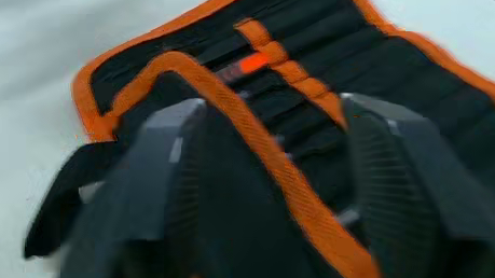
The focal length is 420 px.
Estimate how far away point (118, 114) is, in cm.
20.4
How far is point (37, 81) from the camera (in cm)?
22.5
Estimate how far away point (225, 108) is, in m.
0.195
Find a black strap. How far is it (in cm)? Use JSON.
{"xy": [93, 161], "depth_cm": 17.5}
